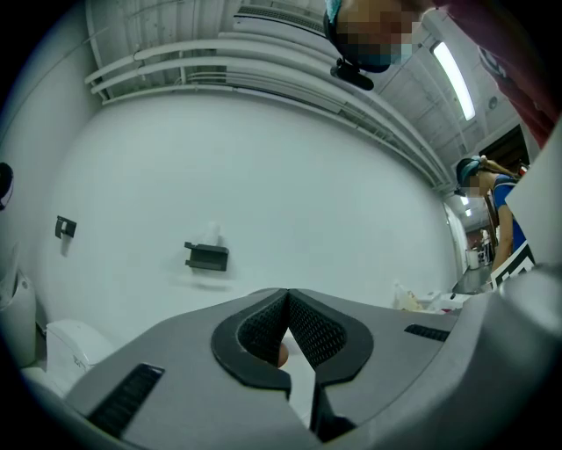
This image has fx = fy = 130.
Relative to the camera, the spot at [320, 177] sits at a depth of 893mm.
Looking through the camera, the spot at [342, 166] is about 1029mm away.
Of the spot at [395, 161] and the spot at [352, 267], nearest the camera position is the spot at [352, 267].
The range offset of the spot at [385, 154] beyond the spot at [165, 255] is 1036mm.
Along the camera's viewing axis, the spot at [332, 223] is 793mm out.
